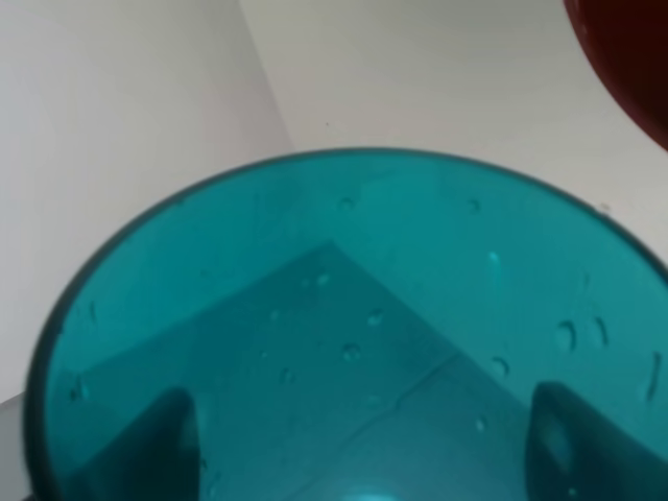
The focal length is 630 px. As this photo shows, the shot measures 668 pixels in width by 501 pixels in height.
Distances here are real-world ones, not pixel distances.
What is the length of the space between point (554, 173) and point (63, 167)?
33.2 centimetres

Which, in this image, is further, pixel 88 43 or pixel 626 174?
pixel 88 43

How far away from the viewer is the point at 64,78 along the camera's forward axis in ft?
1.431

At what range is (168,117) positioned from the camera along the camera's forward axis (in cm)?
48.1

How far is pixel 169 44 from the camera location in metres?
0.465

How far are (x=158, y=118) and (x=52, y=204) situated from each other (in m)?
0.098

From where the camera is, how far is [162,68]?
0.468 m

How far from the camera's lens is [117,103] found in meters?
0.459

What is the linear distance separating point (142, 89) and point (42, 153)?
0.083 m

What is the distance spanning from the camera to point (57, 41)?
1.402 feet

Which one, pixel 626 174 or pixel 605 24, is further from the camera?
pixel 626 174

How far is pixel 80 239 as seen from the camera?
1.564 feet

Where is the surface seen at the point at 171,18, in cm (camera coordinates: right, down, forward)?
(-11.6, -16.5, 46.0)

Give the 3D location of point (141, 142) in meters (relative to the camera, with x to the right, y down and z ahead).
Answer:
(-0.143, -0.078, 0.477)

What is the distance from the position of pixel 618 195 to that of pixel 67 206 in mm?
366

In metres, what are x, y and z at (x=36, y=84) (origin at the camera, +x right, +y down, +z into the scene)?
(-0.198, -0.109, 0.428)

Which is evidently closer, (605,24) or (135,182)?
(605,24)

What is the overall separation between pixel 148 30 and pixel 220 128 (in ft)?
0.291

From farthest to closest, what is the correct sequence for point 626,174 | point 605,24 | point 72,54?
point 72,54 → point 626,174 → point 605,24

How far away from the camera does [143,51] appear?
45.7 cm

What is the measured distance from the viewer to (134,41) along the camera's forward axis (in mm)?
452

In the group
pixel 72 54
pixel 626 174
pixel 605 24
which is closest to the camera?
pixel 605 24

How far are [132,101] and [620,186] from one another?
33.7 centimetres
